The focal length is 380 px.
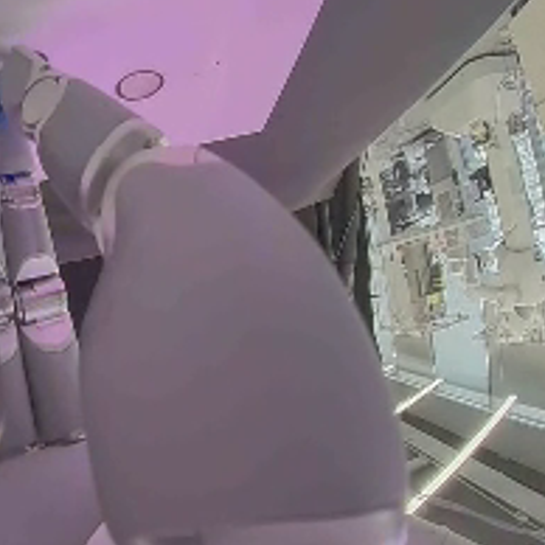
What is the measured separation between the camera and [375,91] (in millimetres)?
259

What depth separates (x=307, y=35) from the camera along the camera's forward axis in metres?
0.165

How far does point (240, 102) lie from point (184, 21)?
0.278ft

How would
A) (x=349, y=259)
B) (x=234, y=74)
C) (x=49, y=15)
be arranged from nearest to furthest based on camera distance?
(x=49, y=15)
(x=234, y=74)
(x=349, y=259)

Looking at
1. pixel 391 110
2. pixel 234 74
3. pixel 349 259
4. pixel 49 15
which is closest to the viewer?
pixel 49 15

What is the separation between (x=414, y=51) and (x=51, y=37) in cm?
20.6

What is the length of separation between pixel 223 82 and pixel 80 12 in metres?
0.089

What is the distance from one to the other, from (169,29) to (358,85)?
0.492 feet

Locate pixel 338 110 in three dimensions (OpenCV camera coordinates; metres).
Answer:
(0.052, -0.090, 0.272)

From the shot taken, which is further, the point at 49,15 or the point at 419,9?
the point at 419,9

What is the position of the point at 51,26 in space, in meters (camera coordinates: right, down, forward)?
(-0.066, -0.065, 0.096)

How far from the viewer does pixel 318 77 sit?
211mm

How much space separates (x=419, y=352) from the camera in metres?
4.802

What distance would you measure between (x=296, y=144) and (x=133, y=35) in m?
0.212

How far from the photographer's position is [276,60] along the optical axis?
177mm

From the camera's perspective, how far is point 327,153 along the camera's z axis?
37.0 cm

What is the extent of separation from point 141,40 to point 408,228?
423.3 cm

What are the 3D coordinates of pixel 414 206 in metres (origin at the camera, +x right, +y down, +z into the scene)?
(1.475, -0.490, 3.928)

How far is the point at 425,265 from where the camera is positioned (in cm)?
419.4

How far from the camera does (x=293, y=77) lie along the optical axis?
20.1 centimetres

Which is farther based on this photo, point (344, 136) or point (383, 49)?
point (344, 136)

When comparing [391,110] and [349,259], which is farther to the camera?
[349,259]

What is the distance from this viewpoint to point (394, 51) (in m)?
0.213
